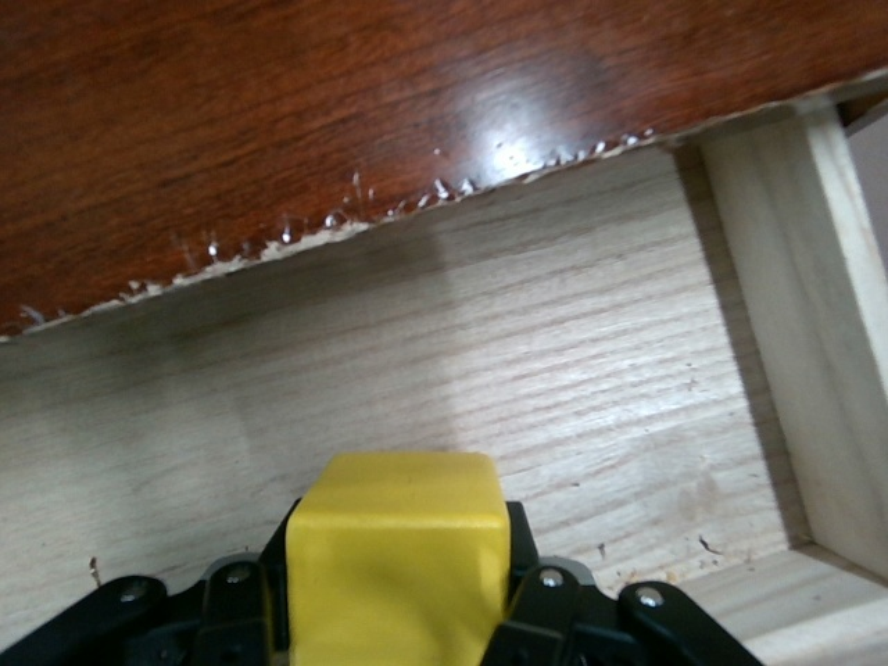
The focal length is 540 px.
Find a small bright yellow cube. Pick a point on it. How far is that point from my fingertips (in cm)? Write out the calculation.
Where the fingertips would meet: at (412, 530), depth ≈ 16.4 cm
Small bright yellow cube: at (398, 534), depth ≈ 10.9 cm
Forward = object depth - fingertip depth = 10.9 - 16.4 = -5.5 cm
Right of the fingertips ≈ 0.1 cm
Down from the fingertips ≈ -1.9 cm
Distance = √(forward² + right² + down²) = √((-5.5)² + 0.1² + (-1.9)²) = 5.8 cm
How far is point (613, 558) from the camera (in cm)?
19.0
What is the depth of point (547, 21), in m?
0.109
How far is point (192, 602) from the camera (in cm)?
11.1
